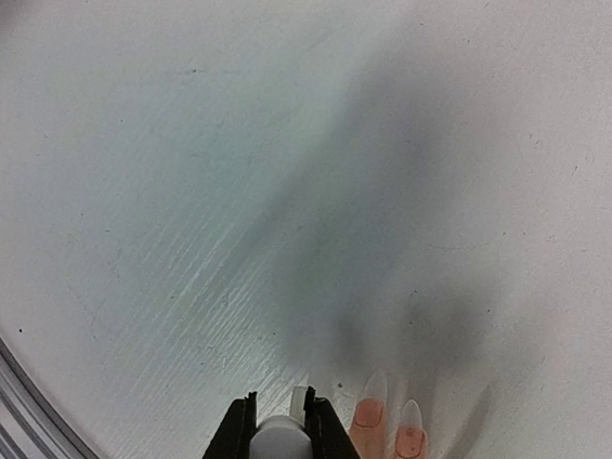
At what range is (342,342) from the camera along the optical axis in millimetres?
156

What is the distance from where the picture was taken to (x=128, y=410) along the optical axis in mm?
167

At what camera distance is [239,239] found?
164 mm

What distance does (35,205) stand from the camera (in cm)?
18.2

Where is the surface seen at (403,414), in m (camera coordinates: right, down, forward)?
(0.045, 0.083, 0.151)

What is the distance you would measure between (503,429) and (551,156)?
0.130 m

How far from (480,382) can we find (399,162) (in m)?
0.106

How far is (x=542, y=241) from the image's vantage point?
147 millimetres

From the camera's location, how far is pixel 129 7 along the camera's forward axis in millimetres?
182

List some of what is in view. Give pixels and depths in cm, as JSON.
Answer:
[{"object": "white brush cap", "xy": [281, 448], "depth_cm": 7.0}]

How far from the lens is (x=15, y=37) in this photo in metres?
0.197

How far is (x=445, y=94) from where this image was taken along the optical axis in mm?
156

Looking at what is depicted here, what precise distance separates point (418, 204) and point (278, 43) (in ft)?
0.333

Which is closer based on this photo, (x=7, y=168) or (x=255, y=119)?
(x=255, y=119)

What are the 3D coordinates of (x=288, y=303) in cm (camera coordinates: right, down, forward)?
(-0.7, 3.2, 16.0)

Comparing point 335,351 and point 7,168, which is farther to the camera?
point 7,168

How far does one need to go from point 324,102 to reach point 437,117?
0.052 m

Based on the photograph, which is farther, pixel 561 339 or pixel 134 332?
pixel 134 332
